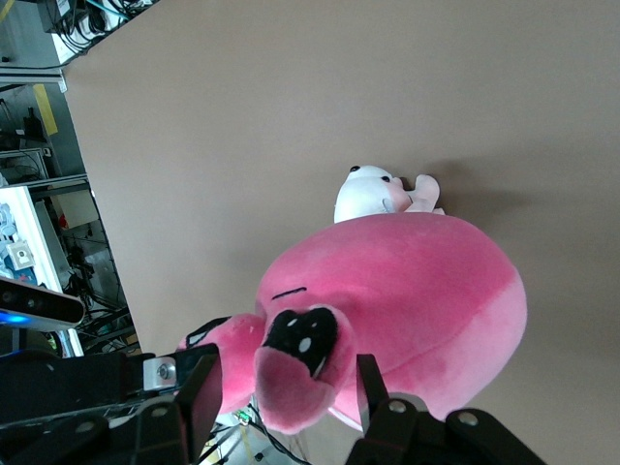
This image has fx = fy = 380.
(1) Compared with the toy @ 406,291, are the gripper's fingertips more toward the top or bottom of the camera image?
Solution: Bottom
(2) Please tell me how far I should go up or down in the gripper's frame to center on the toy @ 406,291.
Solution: Up by 0.9 inches
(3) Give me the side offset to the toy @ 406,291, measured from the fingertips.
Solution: Right by 2.5 inches
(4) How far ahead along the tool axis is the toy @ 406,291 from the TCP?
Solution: Approx. 1.8 inches
